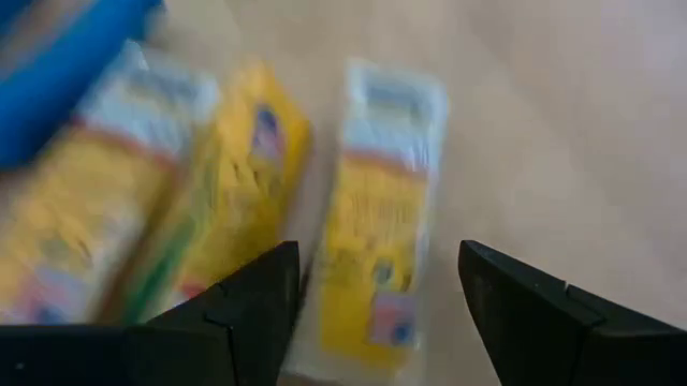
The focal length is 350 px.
The alignment correction needed for the yellow packet at (x=222, y=224) in the tool frame is 4.3 centimeters left and 1.7 centimeters up.
